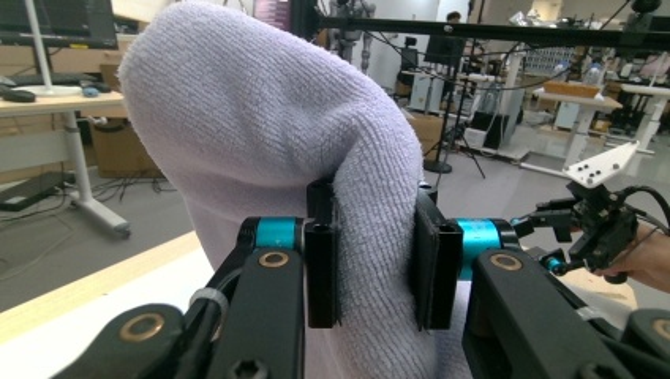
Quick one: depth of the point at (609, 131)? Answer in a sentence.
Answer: In this image, the depth of the point at (609, 131) is roughly 4114 millimetres.
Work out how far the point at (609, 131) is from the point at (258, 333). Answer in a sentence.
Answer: A string stretched from the point at (609, 131) to the point at (258, 333) would measure 5297 millimetres.
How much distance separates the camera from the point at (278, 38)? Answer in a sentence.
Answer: The distance from the camera to the point at (278, 38) is 93 millimetres.
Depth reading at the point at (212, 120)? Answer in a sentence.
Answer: In this image, the depth of the point at (212, 120) is roughly 93 millimetres.
